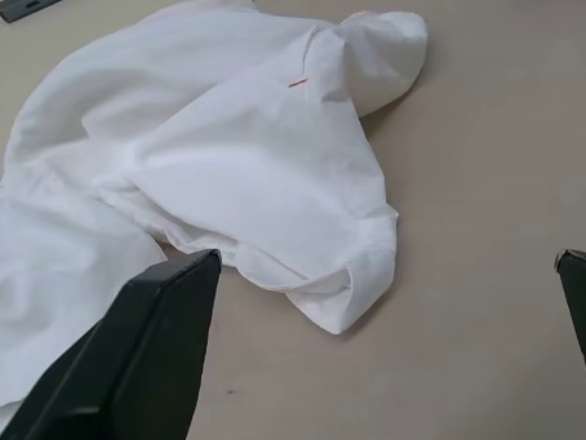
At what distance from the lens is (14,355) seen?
0.245m

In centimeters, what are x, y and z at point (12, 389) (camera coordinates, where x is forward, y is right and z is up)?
(23.5, -12.7, -7.7)

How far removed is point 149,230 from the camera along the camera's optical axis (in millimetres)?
273

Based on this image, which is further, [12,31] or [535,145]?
[12,31]

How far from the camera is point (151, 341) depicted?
0.226 feet

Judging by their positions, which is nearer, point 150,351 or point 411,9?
point 150,351

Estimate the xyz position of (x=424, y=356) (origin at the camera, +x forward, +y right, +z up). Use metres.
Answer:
(0.195, 0.052, -0.055)

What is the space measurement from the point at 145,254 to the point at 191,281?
18.4cm

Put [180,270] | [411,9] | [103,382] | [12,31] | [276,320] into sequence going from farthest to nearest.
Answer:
[12,31]
[411,9]
[276,320]
[180,270]
[103,382]

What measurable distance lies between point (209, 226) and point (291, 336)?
7.3 centimetres

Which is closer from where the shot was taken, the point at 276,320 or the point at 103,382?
the point at 103,382

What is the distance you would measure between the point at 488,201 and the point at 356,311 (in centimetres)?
8.3

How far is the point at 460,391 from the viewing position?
0.597ft

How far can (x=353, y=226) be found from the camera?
23.7 centimetres

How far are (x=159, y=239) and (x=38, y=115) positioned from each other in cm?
9.5

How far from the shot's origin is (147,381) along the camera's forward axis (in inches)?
2.66

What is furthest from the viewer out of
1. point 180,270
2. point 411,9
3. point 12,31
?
point 12,31

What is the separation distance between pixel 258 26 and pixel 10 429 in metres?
0.256

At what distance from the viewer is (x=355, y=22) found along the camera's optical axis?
27.7 cm

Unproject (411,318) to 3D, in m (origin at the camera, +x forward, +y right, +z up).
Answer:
(0.207, 0.049, -0.041)

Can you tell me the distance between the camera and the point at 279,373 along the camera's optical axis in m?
0.207

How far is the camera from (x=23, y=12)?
1.714 ft

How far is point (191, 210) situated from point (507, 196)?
0.154 meters
